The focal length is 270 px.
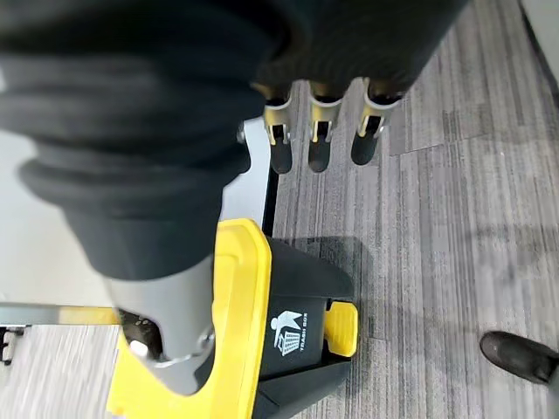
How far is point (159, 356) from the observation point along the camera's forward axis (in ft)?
0.28

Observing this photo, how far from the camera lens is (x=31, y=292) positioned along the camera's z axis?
0.46 m

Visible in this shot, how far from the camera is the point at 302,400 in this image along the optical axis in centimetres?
49.5

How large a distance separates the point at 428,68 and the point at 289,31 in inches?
33.08

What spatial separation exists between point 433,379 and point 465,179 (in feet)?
1.41

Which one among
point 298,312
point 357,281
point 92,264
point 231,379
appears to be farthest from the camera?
point 357,281

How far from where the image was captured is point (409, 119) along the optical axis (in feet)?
2.32

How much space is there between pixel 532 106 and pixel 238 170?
0.78 metres

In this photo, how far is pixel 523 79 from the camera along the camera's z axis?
58.3cm

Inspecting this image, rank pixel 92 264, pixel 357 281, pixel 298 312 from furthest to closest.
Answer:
pixel 357 281 → pixel 298 312 → pixel 92 264

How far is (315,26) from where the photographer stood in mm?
65

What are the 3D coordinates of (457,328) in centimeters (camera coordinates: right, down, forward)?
(38.3, 21.7, 55.5)

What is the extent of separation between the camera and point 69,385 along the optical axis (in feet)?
4.35

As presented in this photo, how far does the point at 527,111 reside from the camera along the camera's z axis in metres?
0.57

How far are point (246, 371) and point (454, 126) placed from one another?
68.7 cm

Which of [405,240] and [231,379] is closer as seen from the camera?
[231,379]

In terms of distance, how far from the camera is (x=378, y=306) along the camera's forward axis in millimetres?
647

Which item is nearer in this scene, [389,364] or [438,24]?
[438,24]

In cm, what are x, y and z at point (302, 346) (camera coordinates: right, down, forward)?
(6.6, 23.4, 51.5)

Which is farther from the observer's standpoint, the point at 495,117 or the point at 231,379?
the point at 495,117

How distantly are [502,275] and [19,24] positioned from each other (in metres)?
0.71

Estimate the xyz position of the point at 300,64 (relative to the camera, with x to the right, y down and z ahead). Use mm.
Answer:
(9, -44, 77)

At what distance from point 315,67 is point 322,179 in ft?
2.51
